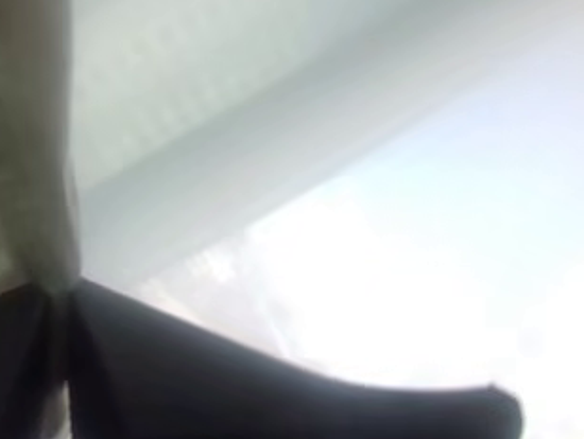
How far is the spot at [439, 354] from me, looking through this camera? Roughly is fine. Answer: 75cm
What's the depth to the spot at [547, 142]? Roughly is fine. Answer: 81cm
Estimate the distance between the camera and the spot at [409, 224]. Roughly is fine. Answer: 80cm
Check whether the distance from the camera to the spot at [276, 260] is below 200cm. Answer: yes
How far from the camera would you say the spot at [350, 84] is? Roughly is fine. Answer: 87cm
